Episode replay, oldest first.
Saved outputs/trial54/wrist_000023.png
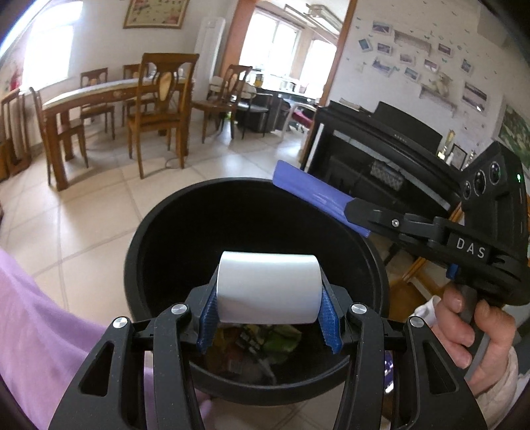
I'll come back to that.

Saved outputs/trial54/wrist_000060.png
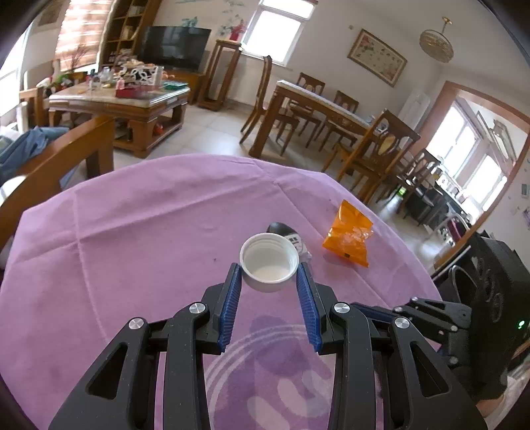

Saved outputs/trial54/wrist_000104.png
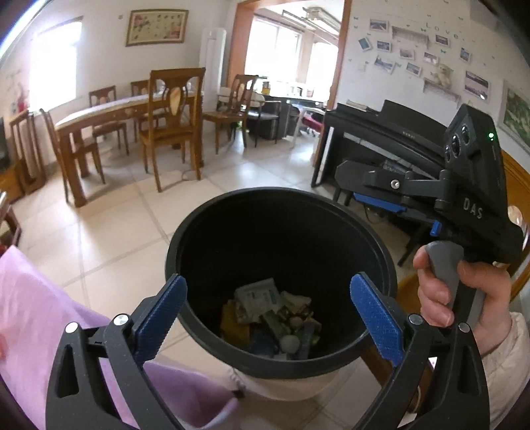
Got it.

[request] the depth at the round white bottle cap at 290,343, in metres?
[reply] 0.282 m
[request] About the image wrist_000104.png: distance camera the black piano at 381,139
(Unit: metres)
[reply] 1.147 m
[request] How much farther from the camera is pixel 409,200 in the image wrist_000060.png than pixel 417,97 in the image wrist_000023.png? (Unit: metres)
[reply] 1.230 m
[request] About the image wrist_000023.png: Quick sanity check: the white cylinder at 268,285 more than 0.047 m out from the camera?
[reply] yes
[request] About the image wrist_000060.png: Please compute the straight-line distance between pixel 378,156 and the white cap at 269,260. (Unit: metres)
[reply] 1.754 m
